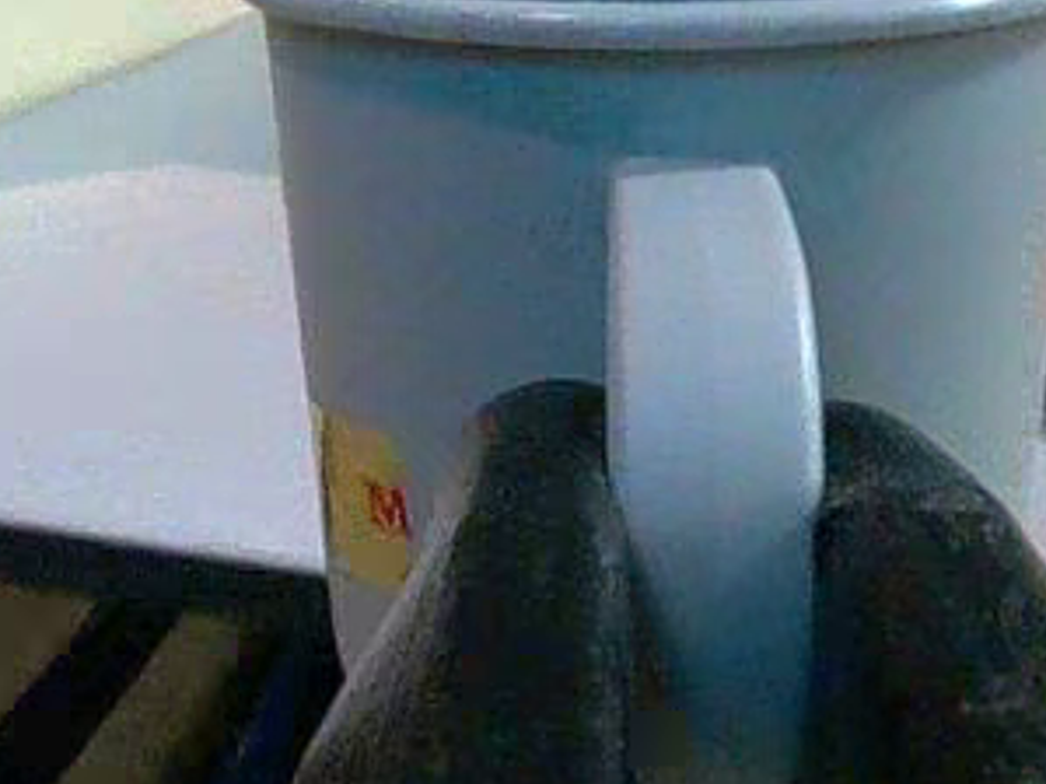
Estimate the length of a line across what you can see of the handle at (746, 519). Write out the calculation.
Physical span ≈ 1.0 cm
Edge pixels: (627, 519), (813, 519)
Apparent span = 813 - 627 = 186 px
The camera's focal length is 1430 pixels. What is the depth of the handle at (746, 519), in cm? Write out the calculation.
Depth = focal length × physical span / apparent span = 1430 × 1.0 / 186 = 7.7 cm
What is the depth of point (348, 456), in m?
0.14
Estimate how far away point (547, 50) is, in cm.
10.1
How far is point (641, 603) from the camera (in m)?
0.08
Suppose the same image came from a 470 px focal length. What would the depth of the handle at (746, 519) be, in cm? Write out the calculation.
Depth = focal length × physical span / apparent span = 470 × 1.0 / 186 = 2.5 cm
